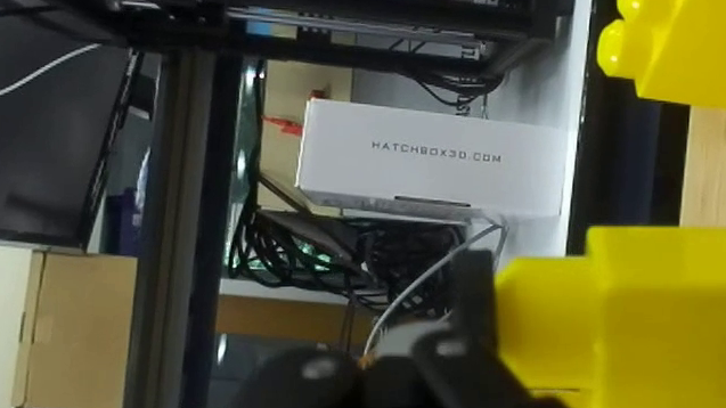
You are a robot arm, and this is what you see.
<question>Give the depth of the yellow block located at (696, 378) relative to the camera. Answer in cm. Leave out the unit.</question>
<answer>15.1</answer>
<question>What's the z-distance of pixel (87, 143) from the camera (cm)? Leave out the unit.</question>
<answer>130.5</answer>
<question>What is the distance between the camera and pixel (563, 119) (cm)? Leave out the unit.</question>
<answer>72.0</answer>
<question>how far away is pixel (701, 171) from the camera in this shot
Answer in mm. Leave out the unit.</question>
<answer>503</answer>
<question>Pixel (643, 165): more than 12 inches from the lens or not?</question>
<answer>yes</answer>
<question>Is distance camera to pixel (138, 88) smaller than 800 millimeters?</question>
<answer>no</answer>
